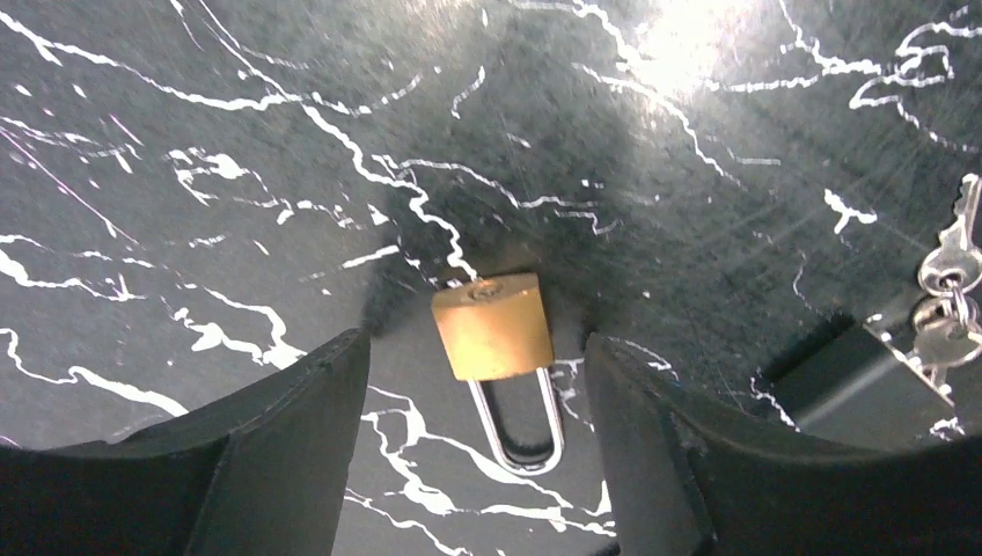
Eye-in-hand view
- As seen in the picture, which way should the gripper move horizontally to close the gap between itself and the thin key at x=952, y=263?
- right
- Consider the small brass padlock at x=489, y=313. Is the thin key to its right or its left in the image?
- right
